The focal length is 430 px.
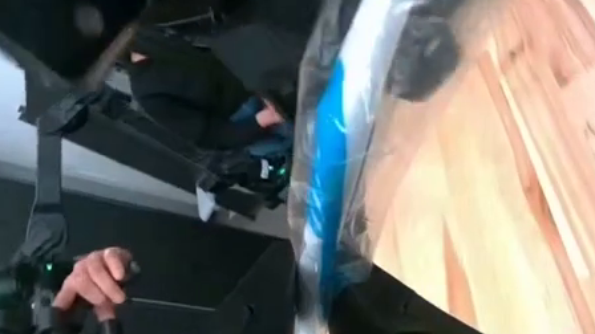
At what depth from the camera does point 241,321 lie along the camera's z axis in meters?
0.064

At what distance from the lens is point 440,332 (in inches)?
2.43

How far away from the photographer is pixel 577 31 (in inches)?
14.89

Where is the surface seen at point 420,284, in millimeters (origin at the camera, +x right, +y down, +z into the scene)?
(128, 124, 456)

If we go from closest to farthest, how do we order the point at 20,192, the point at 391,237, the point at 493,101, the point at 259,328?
the point at 259,328 < the point at 493,101 < the point at 391,237 < the point at 20,192

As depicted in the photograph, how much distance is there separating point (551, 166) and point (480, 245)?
0.092 metres

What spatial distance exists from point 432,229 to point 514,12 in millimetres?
233

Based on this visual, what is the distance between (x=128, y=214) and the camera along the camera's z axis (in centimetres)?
223.3

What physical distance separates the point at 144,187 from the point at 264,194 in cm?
186.8

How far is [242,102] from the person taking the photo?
58.15 inches

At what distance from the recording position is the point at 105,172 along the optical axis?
242.9 centimetres

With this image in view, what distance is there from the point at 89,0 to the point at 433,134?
431 millimetres

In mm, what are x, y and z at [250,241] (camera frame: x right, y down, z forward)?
(-268, 424, 2412)

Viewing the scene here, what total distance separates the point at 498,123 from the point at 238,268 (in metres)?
1.975

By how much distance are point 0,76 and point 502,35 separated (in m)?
2.299

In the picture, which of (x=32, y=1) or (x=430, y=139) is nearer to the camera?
(x=32, y=1)

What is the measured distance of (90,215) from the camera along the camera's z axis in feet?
7.046

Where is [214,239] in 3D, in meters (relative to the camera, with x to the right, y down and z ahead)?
(-0.455, 0.397, 2.328)

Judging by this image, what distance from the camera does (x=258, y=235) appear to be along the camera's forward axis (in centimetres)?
247.1

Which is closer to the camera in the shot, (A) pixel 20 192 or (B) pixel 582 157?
(B) pixel 582 157

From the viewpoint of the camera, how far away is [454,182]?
453 millimetres

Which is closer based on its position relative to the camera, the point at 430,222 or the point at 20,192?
the point at 430,222

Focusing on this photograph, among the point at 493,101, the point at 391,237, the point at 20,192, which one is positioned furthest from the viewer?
the point at 20,192
